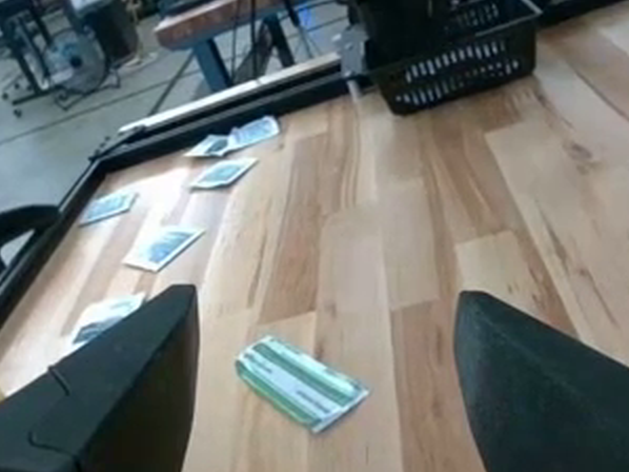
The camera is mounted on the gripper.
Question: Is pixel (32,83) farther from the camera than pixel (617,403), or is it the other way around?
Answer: pixel (32,83)

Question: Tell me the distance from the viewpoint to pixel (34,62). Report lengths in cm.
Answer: 476

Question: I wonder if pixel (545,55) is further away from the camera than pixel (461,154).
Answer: yes

